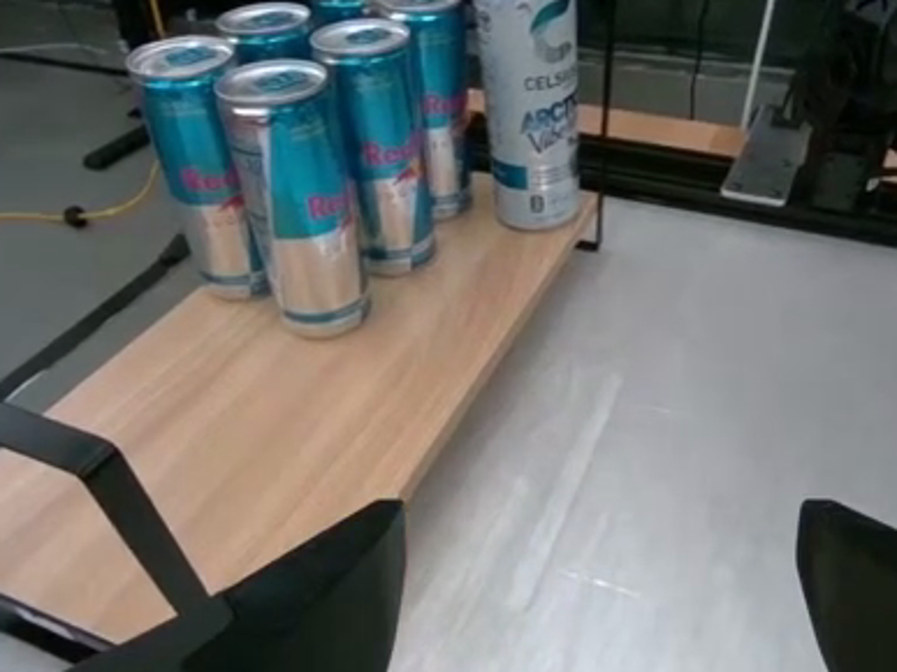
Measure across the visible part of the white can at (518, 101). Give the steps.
Real span: about 5.2 cm
Endpoints: (487, 102), (575, 101)
Apparent span = sqrt((575 - 487)^2 + (102 - 101)^2) = 88 px
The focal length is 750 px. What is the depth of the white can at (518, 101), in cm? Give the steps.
Distance = focal length * real span / apparent span = 750 * 5.2 / 88 = 44.3 cm
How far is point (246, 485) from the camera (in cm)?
33.0
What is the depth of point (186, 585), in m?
0.206
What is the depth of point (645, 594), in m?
0.346
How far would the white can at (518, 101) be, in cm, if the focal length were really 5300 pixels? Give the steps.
Distance = focal length * real span / apparent span = 5300 * 5.2 / 88 = 313.2 cm
